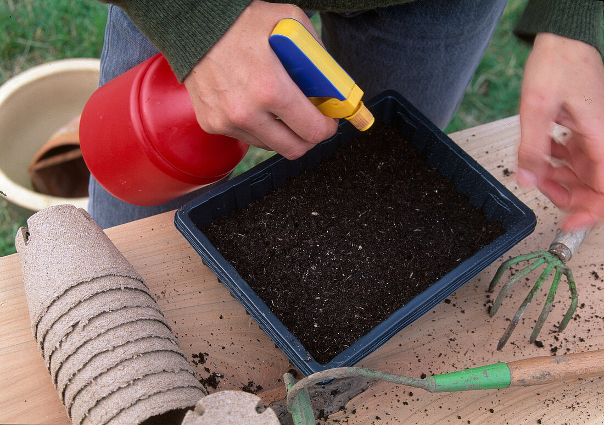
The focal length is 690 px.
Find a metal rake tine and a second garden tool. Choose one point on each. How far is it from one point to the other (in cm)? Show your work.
Metal rake tine: pixel (524, 307), depth ≈ 66.4 cm
Second garden tool: pixel (551, 266), depth ≈ 67.6 cm
Difference in the image plane ≈ 4.8 cm
Depth difference = 67.6 - 66.4 = 1.2 cm
Total distance = √(difference in the image plane² + depth difference²) = √(4.8² + 1.2²) = 4.9 cm
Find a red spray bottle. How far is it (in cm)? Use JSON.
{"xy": [169, 129], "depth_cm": 63.1}
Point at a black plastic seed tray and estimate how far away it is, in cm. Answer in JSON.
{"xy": [288, 169], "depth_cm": 71.7}
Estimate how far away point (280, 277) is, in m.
0.67
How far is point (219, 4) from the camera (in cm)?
55.2
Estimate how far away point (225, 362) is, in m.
0.65
